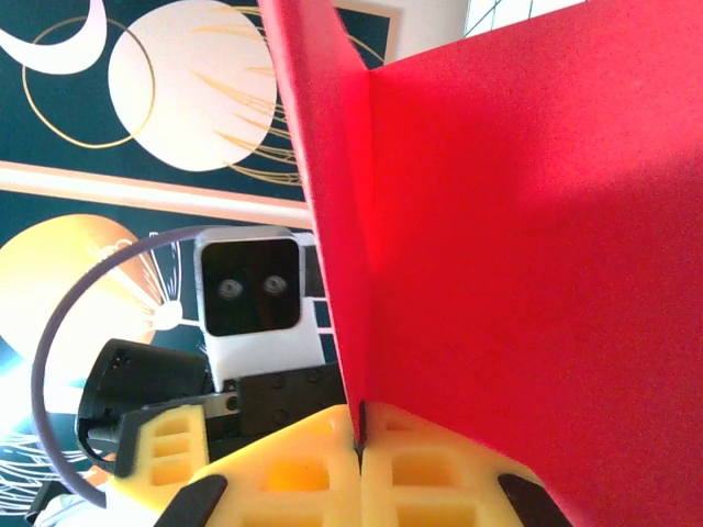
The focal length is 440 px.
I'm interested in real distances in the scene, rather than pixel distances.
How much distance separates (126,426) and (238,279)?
0.222 ft

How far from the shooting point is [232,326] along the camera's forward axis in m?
0.188

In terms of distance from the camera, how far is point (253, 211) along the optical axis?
27.62 inches

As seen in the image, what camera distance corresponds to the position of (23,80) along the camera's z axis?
63.0 cm

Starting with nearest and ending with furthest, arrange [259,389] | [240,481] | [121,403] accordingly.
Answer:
[240,481], [259,389], [121,403]

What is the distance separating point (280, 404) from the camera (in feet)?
0.610

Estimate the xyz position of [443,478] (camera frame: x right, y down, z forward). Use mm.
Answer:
(15, 35, 71)

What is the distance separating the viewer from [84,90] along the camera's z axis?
645 mm

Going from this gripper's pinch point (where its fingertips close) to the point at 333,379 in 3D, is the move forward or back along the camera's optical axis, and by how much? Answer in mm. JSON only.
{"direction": "forward", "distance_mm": 101}

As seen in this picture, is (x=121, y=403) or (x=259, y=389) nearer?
(x=259, y=389)

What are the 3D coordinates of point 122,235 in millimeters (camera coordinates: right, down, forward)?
(-359, -51, 677)

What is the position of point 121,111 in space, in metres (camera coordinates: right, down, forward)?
(-0.351, -0.239, 0.657)

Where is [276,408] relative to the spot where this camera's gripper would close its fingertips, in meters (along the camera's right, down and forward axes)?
(-0.034, 0.026, 0.092)

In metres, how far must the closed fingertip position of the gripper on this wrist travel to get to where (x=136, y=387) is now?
0.184

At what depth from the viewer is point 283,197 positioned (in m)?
0.704

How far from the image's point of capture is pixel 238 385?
182 mm

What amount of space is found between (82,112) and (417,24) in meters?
0.535

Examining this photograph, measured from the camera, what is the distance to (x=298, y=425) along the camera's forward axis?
0.080 metres

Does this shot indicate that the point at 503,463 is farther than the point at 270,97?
No

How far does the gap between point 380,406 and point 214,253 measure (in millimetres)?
113

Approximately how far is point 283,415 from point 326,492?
13.2 centimetres

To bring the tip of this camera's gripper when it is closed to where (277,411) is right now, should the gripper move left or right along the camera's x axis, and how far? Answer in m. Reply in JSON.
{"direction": "left", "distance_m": 0.034}

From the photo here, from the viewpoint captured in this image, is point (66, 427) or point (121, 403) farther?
point (66, 427)

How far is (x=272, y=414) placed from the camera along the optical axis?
0.185m

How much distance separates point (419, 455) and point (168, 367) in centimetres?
21.2

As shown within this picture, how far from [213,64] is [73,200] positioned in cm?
30.1

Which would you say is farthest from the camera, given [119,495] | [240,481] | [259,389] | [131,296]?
[131,296]
